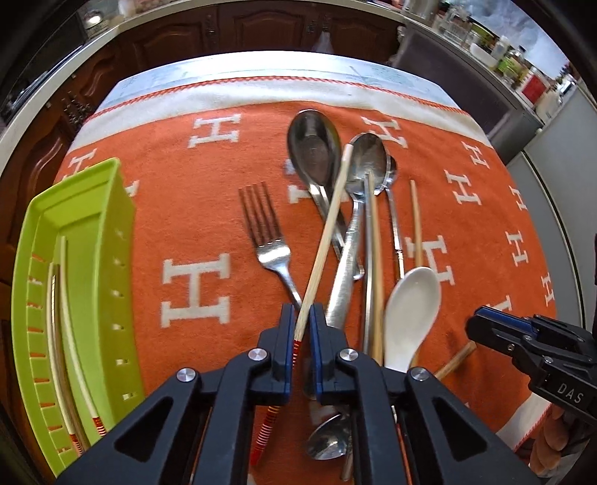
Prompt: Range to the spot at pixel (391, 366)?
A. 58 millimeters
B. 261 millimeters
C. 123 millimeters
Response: C

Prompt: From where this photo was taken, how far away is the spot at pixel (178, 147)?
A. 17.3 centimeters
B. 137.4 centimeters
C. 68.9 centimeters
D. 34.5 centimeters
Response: A

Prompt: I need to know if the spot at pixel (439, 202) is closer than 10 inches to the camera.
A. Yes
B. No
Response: A

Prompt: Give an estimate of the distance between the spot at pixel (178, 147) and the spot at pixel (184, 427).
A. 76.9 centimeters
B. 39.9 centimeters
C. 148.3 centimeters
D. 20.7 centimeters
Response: D

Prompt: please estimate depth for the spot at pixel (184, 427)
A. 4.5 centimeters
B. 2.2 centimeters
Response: A

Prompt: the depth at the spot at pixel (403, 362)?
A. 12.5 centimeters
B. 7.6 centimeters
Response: A

